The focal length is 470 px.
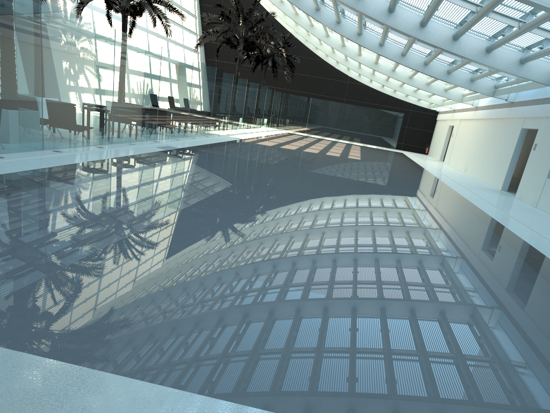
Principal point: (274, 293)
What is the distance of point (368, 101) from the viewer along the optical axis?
36.3 meters

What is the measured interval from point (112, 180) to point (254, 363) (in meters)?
6.01

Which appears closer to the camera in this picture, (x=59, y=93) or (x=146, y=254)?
(x=146, y=254)

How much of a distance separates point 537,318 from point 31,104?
30.2ft

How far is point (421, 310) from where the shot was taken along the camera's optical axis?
179 inches

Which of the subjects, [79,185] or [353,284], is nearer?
[353,284]

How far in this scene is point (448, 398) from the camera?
310cm

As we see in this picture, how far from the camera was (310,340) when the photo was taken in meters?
3.56

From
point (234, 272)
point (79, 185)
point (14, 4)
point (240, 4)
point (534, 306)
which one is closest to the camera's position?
point (234, 272)

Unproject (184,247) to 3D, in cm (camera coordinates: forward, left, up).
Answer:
(519, 100, 51)

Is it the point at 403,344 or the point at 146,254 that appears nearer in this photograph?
the point at 403,344

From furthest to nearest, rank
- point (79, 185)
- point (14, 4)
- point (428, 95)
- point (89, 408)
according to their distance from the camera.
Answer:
point (428, 95)
point (14, 4)
point (79, 185)
point (89, 408)

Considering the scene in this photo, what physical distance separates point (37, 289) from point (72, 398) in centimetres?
153

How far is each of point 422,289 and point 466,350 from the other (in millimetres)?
1434

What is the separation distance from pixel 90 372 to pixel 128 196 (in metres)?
4.93

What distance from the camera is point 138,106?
1310cm

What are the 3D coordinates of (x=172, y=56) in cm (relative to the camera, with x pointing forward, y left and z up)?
(1466, 320, 741)

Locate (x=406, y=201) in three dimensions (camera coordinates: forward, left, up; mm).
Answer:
(11337, -3179, 2233)

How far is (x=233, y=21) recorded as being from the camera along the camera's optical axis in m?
25.8

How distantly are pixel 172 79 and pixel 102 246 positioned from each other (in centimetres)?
1212

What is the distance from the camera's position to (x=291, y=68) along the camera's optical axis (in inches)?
1335

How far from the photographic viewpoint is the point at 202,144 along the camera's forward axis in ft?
53.0

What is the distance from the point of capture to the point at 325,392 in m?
2.93
